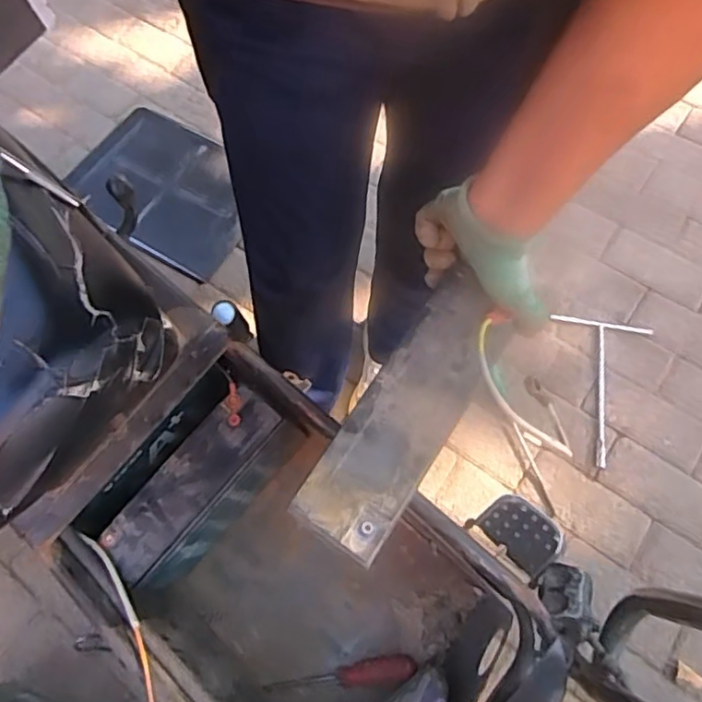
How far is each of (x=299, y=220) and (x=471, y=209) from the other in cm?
22.7

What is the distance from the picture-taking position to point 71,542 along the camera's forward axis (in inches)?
26.85

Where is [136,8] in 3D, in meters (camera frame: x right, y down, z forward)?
(-0.635, -1.015, 1.734)

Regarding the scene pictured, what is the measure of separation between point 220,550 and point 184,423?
17.6 cm

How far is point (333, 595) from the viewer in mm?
835

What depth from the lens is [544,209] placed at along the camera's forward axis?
443 mm

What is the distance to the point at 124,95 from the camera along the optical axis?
1544mm

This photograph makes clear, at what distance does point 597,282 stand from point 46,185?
107.0 centimetres

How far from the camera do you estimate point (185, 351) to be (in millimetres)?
716

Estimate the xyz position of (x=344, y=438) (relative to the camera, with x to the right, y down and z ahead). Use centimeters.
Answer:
(-0.7, 6.9, 50.4)

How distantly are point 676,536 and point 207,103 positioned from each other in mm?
1296

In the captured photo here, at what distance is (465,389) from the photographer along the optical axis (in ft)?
1.72

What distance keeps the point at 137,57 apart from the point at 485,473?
1.30 metres

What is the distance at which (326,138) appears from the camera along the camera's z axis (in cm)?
60.4

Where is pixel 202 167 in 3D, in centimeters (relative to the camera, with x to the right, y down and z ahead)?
(-33.5, -41.4, 134.9)

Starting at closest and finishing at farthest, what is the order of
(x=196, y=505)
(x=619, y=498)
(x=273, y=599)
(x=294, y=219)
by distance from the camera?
1. (x=294, y=219)
2. (x=196, y=505)
3. (x=273, y=599)
4. (x=619, y=498)

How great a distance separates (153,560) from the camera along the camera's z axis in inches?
27.64

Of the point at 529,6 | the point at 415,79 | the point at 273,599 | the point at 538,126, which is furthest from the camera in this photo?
the point at 273,599

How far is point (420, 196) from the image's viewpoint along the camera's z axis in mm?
696

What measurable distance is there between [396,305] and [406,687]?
1.581 feet

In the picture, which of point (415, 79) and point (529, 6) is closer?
point (529, 6)

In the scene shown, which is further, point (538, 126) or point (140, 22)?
point (140, 22)

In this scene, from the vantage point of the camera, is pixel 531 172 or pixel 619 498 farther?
pixel 619 498
